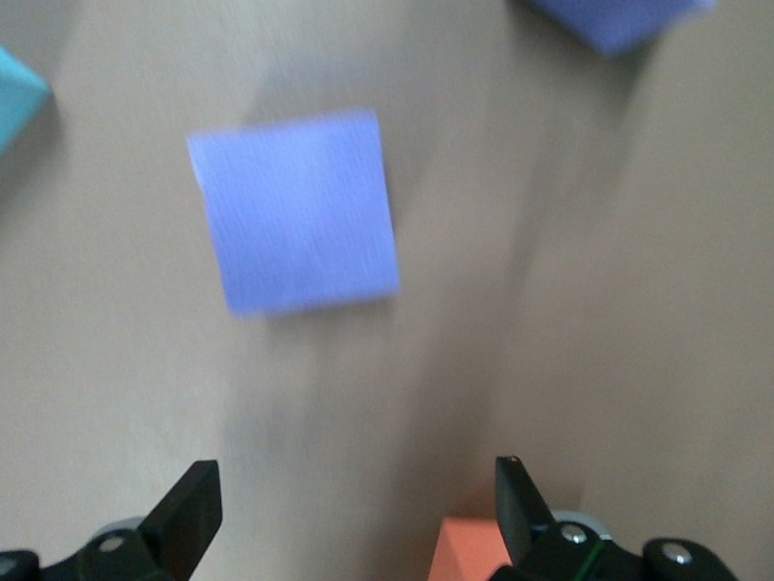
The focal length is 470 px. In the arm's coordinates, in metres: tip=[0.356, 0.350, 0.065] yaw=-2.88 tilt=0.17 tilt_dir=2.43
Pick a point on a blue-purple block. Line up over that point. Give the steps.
Blue-purple block: pixel (296, 206)
Spot straight below the gripper: (352, 377)
Gap right in the image ≈ -0.017 m
Gap up in the image ≈ 0.088 m
Image right, in the arm's axes = (cos(yaw), sin(yaw)) = (cos(-2.88), sin(-2.88)) = (-0.966, -0.259)
Image up, in the arm's axes = (-sin(yaw), cos(yaw)) = (0.259, -0.966)
Move = gap right × image right + gap up × image up = -0.017 × (-0.966, -0.259) + 0.088 × (0.259, -0.966) = (0.039, -0.081) m
New position = tip + move = (0.356, 0.350) + (0.039, -0.081) = (0.395, 0.269) m
Length of the move = √(0.039² + (-0.081)²) = 0.090 m
Lined up to begin with (within 0.02 m)? 0.090 ≥ 0.02, so no
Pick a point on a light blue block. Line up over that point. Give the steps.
Light blue block: pixel (26, 91)
Spot straight below the gripper: (352, 377)
Gap right in the image ≈ -0.118 m
Gap up in the image ≈ 0.129 m
Image right, in the arm's axes = (cos(yaw), sin(yaw)) = (cos(-2.88), sin(-2.88)) = (-0.966, -0.259)
Image up, in the arm's axes = (-sin(yaw), cos(yaw)) = (0.259, -0.966)
Move = gap right × image right + gap up × image up = -0.118 × (-0.966, -0.259) + 0.129 × (0.259, -0.966) = (0.147, -0.094) m
New position = tip + move = (0.356, 0.350) + (0.147, -0.094) = (0.503, 0.256) m
Length of the move = √(0.147² + (-0.094)²) = 0.174 m
Lined up to begin with (within 0.02 m)? 0.174 ≥ 0.02, so no
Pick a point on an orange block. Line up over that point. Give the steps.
Orange block: pixel (472, 551)
Spot straight below the gripper: (352, 377)
Gap right in the image ≈ 0.059 m
Gap up in the image ≈ -0.094 m
Image right, in the arm's axes = (cos(yaw), sin(yaw)) = (cos(-2.88), sin(-2.88)) = (-0.966, -0.259)
Image up, in the arm's axes = (-sin(yaw), cos(yaw)) = (0.259, -0.966)
Move = gap right × image right + gap up × image up = 0.059 × (-0.966, -0.259) + (-0.094) × (0.259, -0.966) = (-0.081, 0.076) m
New position = tip + move = (0.356, 0.350) + (-0.081, 0.076) = (0.275, 0.426) m
Length of the move = √((-0.081)² + 0.076²) = 0.111 m
Lined up to begin with (within 0.02 m)? 0.111 ≥ 0.02, so no
